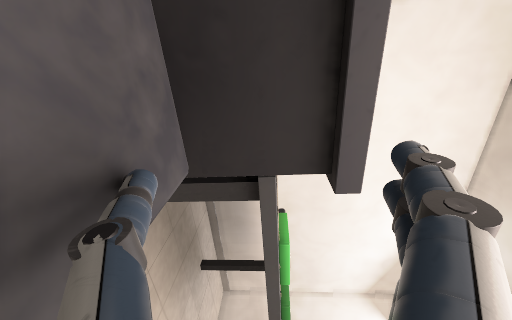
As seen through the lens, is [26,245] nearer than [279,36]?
Yes

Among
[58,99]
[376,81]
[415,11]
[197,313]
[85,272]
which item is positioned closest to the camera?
[85,272]

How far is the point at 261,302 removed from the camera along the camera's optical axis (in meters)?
2.807

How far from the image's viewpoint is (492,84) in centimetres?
169.3

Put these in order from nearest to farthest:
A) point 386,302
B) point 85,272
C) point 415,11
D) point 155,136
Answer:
point 85,272
point 155,136
point 415,11
point 386,302

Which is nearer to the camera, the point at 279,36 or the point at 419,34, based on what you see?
the point at 279,36

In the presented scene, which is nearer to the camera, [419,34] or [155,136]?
[155,136]

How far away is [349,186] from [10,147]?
0.975ft

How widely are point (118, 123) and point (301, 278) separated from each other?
314.4 centimetres

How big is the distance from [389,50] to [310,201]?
1.481 m

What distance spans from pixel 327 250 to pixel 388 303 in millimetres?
1079

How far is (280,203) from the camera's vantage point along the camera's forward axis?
2315 millimetres

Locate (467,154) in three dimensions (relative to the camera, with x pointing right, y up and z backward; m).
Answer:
(1.893, 0.049, -1.943)

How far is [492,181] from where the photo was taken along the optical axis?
184.2 cm

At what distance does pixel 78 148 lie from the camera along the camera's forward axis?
10.4cm

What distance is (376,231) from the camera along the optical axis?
7.814 ft

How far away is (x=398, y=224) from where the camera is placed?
9.6 centimetres

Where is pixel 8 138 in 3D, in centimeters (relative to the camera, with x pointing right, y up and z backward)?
(-8.8, 0.8, -7.7)

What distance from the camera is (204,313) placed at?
2.215 m

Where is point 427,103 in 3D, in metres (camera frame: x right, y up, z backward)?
(1.411, 0.465, -1.786)

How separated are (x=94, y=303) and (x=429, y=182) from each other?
4.20 inches

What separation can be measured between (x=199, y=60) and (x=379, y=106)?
6.395 ft

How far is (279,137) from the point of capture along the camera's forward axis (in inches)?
11.16
